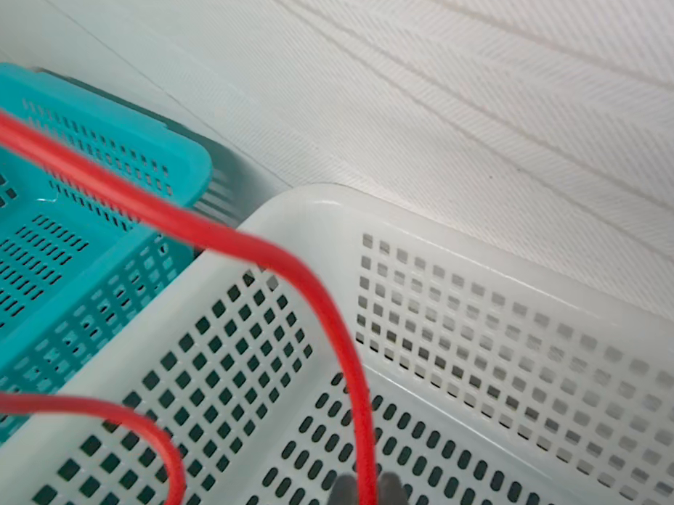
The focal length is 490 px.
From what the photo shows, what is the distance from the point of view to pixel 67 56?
36.7cm

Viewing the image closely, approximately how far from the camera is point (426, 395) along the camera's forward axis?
28.8 centimetres

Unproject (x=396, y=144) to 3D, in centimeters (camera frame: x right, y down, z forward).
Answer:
(2.8, -4.7, 22.0)

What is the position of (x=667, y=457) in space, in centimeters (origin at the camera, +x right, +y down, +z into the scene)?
(14.7, 8.5, 21.4)

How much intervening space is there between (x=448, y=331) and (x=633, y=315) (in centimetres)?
8.9

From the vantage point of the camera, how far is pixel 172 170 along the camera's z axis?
1.017 feet

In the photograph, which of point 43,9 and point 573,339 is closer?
point 573,339

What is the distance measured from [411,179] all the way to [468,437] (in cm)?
14.2

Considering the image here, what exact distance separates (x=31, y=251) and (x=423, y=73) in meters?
0.359

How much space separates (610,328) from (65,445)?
0.731 ft

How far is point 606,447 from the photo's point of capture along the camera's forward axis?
9.08 inches

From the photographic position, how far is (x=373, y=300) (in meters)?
0.280

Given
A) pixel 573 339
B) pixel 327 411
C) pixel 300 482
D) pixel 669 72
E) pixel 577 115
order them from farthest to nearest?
pixel 327 411, pixel 300 482, pixel 573 339, pixel 577 115, pixel 669 72

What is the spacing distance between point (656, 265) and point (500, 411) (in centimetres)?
11.5

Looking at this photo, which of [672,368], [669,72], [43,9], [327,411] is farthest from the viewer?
[43,9]

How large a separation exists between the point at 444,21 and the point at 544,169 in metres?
0.064

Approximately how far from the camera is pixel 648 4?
0.126m

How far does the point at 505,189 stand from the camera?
0.199 m

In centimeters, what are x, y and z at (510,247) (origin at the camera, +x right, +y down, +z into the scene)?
(8.0, -0.3, 22.0)

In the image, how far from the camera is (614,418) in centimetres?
22.1

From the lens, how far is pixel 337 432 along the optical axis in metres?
0.285

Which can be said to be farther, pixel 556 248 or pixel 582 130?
pixel 556 248

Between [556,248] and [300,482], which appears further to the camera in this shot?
[300,482]
